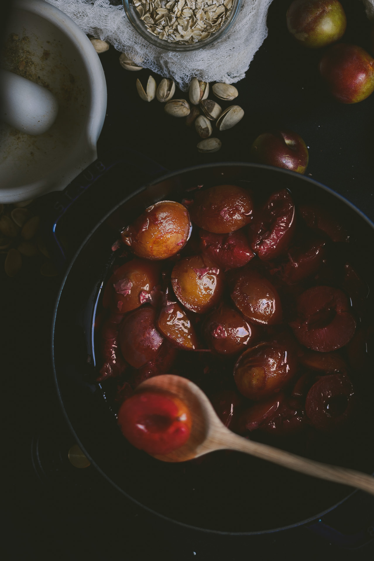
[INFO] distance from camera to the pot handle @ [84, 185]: 0.347 metres
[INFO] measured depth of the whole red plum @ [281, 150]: 0.388 metres
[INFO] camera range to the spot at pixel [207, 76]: 0.417 metres
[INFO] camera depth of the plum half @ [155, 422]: 0.312 metres
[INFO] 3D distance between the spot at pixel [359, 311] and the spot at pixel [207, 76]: 0.221 metres
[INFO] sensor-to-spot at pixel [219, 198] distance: 0.362 metres
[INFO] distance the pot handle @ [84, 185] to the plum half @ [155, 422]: 0.161 metres
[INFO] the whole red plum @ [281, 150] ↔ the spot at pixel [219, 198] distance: 0.068 metres
